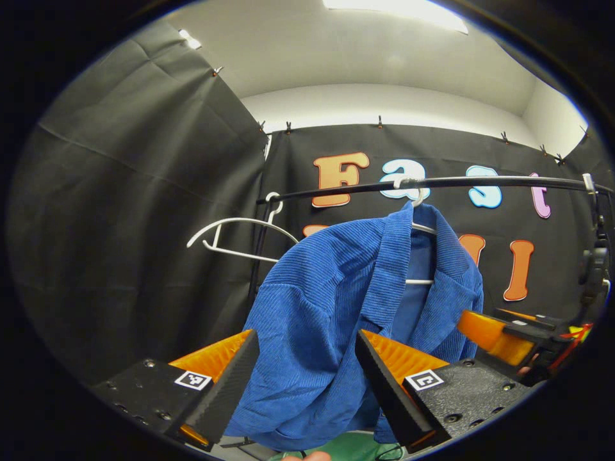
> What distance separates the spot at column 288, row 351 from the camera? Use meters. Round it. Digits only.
0.22
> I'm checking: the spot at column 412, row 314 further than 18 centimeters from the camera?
Yes
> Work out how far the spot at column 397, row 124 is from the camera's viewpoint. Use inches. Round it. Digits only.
36
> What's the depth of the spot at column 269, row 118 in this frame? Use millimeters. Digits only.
1847
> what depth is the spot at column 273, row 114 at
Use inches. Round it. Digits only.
73
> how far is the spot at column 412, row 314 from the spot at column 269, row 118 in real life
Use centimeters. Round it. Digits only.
226
